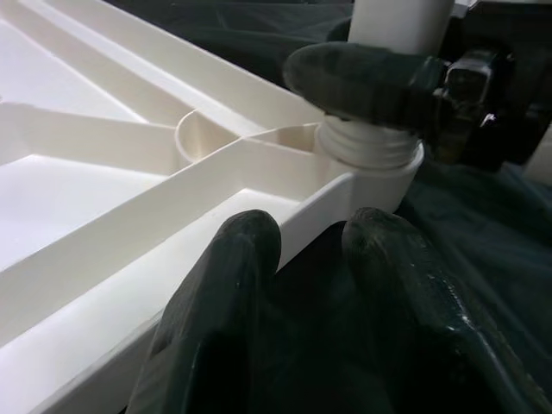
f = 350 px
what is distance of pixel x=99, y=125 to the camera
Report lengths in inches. approximately 6.7 in
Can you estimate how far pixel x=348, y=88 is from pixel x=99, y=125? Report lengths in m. approximately 0.125 m
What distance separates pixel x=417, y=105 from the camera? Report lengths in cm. approximately 10.5 cm
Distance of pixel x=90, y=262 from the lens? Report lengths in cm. approximately 13.0 cm
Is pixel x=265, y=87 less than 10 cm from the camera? no
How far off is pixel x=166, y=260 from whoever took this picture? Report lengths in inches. approximately 5.7 in
